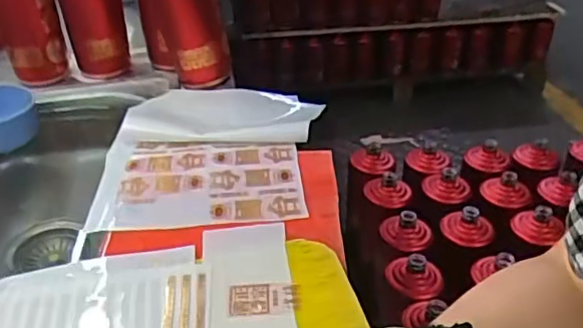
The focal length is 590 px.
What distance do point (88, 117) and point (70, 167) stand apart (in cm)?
10.3

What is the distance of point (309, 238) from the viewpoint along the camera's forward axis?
21.01 inches

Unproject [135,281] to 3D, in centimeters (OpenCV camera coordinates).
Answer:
(-12.8, 9.7, 48.4)

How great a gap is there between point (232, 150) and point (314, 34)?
1753 mm

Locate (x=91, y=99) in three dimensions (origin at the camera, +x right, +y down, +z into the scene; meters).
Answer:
(-0.286, -0.092, 0.852)

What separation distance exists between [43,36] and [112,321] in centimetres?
54.4

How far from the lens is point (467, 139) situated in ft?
7.137

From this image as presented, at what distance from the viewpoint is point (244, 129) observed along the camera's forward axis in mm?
699

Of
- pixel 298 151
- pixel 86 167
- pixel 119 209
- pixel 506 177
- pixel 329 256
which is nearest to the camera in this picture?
pixel 329 256

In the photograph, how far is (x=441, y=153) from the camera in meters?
1.095

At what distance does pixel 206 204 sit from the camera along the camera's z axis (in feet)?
1.938

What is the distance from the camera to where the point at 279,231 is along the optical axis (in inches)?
21.57

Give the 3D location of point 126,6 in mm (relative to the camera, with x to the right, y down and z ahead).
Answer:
(-328, -313, 1191)

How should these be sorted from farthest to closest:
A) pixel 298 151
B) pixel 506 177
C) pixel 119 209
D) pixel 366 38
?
pixel 366 38 → pixel 506 177 → pixel 298 151 → pixel 119 209

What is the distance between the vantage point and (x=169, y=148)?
679 mm

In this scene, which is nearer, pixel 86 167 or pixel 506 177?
pixel 86 167

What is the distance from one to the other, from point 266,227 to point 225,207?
52 millimetres

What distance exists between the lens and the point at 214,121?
0.716 meters

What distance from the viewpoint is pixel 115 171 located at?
2.155 feet

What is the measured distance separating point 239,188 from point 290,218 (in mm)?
75

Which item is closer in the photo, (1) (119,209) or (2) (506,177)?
(1) (119,209)

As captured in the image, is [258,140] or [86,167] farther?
[86,167]

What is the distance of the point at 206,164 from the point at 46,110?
1.102 feet
